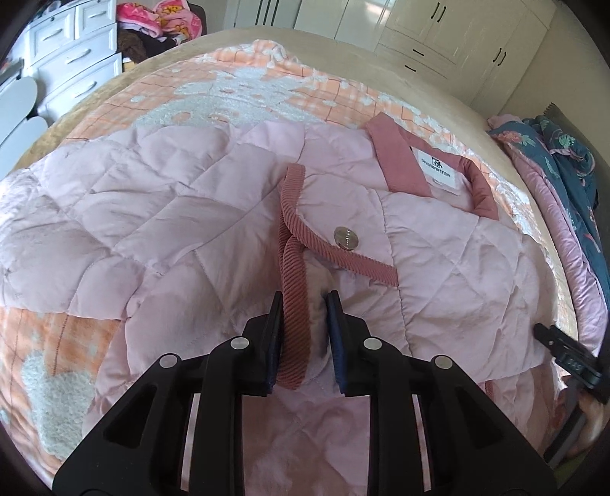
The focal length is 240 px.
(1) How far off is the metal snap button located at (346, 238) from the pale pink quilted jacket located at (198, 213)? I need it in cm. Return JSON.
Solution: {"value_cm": 9.4}
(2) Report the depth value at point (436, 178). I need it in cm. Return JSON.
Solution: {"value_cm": 27.4}
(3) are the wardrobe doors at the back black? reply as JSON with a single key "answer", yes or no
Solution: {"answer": "no"}
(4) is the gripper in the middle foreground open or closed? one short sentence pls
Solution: The gripper is partly open, with a gap between its two black fingertips.
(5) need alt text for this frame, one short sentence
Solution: A black two-finger gripper reaches over a pale pink quilted jacket laid out on a bed.
